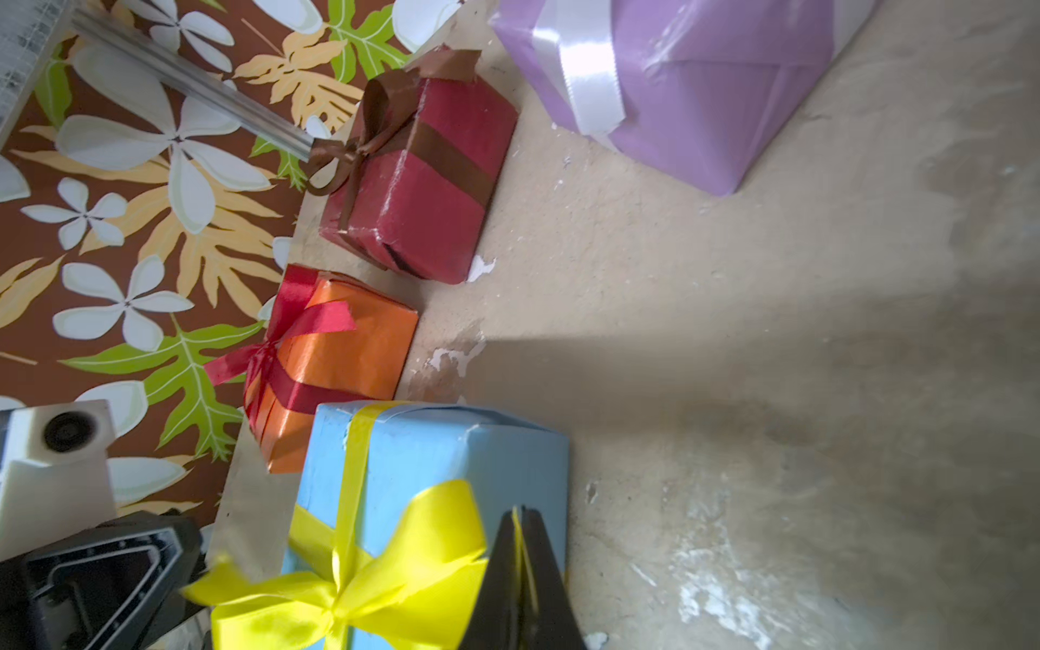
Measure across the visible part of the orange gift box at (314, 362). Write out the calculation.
True size ≈ 13.9 cm
Edge pixels: (254, 435), (375, 291)
Size in the image = √((375 − 254)² + (435 − 291)²) = 188 px
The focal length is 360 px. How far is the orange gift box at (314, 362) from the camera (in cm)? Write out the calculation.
Depth = focal length × true size ÷ size in the image = 360 × 13.9 ÷ 188 = 26.6 cm
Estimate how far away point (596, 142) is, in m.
0.230
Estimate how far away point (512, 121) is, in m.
0.285
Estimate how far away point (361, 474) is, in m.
0.165
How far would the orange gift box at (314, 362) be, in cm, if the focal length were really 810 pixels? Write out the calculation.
Depth = focal length × true size ÷ size in the image = 810 × 13.9 ÷ 188 = 59.9 cm
